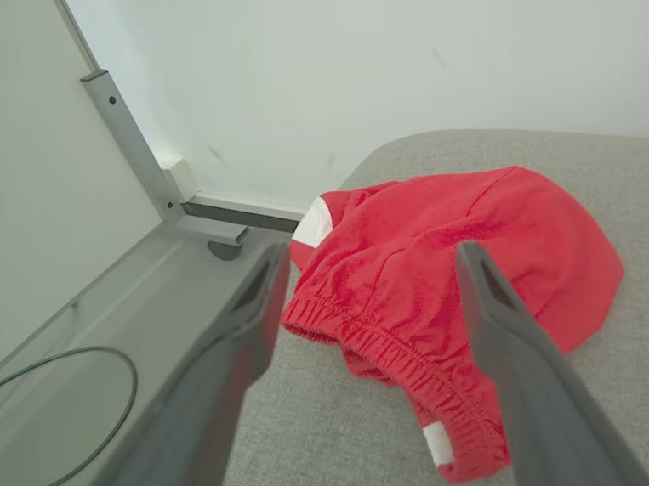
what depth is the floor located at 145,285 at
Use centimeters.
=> Looks like 90.9 centimeters.
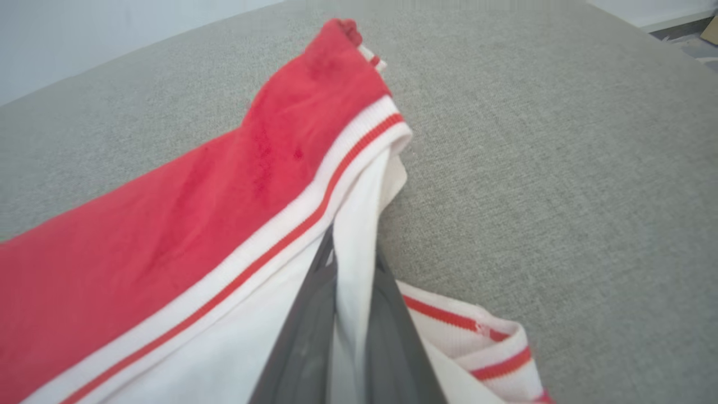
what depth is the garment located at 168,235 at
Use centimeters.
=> Looks like 12.3 centimeters.
